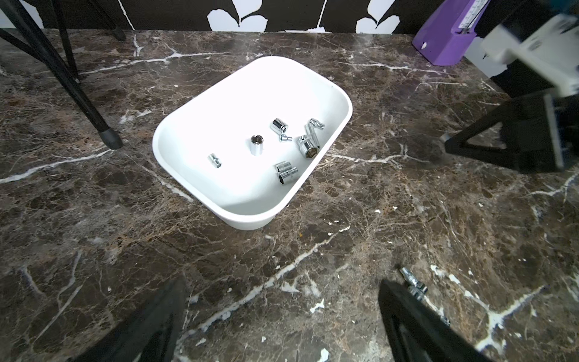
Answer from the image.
Left/right offset of the short chrome socket near 308,148 with respect to the end effector? Answer: right 3.6 centimetres
How far forward must the end effector still travel before its fingertips draw even with the short chrome socket near 308,148? Answer: ~22.1 centimetres
